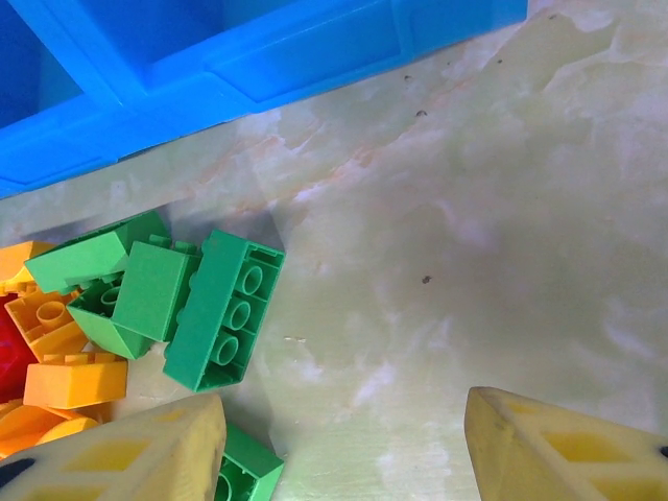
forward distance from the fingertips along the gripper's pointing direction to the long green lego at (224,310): 2.6 in.
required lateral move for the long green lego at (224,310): Left.
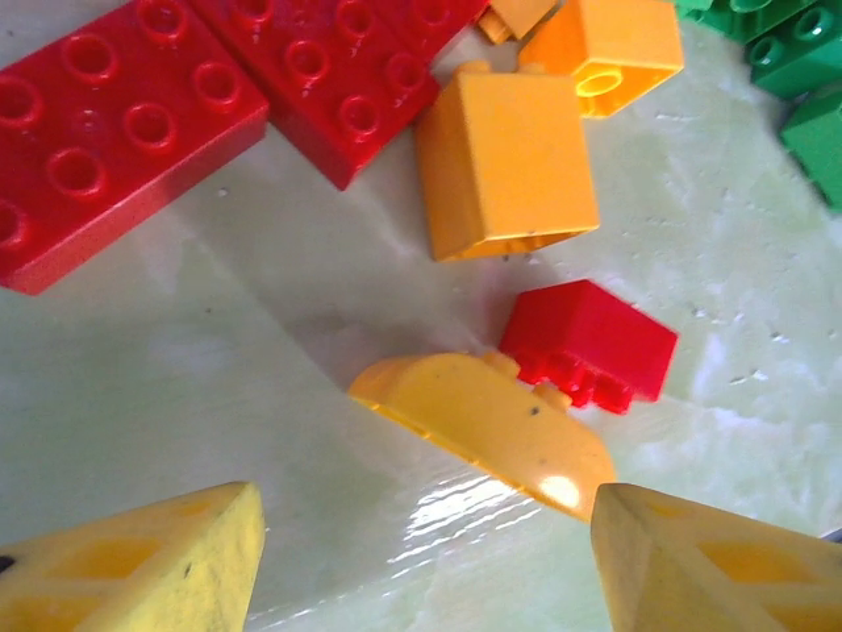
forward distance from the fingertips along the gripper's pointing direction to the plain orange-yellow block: 2.0 in.
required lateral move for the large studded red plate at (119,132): Left.
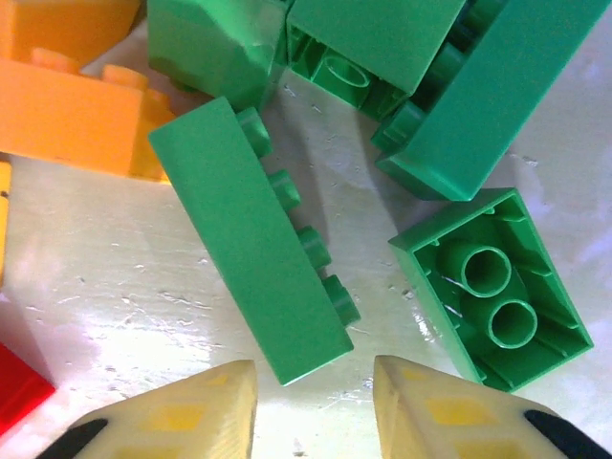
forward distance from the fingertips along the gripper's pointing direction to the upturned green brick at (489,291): 0.4 in.
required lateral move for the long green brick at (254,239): Left.
